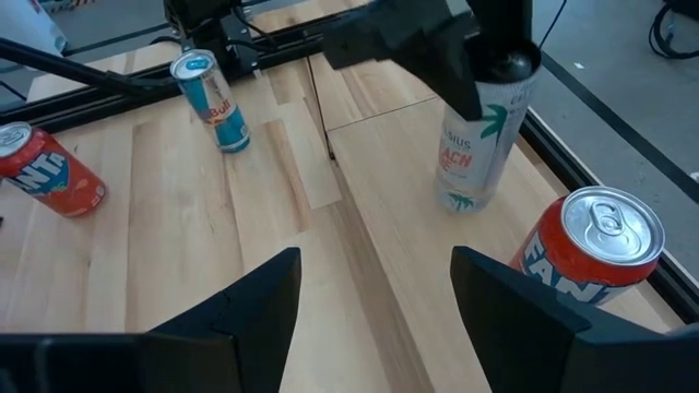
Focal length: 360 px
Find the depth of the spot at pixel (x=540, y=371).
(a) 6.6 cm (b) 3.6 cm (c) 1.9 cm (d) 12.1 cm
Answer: a
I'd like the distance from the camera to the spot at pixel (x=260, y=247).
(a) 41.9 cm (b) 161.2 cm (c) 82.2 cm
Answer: a
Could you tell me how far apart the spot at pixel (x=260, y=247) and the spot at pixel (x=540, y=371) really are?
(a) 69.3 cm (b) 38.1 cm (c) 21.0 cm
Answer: b
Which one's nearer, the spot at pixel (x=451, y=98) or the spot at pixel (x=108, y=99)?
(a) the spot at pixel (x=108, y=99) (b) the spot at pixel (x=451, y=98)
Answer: b
